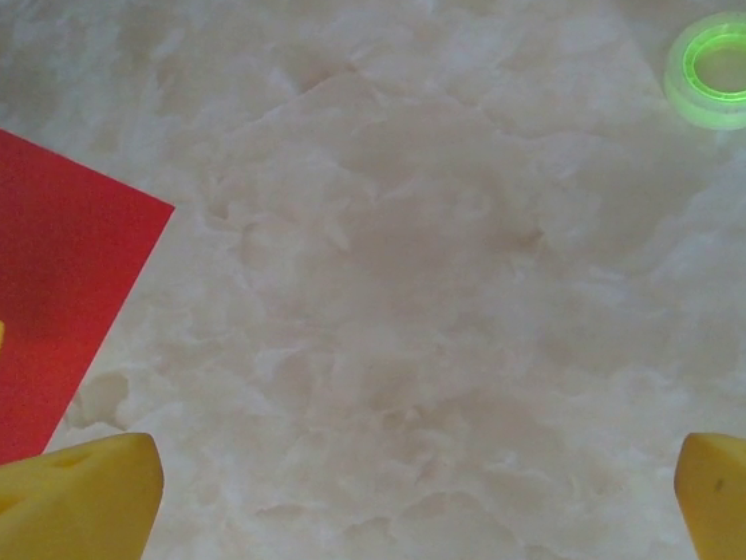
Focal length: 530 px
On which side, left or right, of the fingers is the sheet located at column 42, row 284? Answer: I'm going with left.
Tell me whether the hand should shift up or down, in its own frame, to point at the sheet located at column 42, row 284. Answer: It's down.
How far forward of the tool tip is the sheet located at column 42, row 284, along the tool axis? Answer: About 7.3 in along the axis.
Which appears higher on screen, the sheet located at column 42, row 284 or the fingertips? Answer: The sheet located at column 42, row 284 is higher in the image.
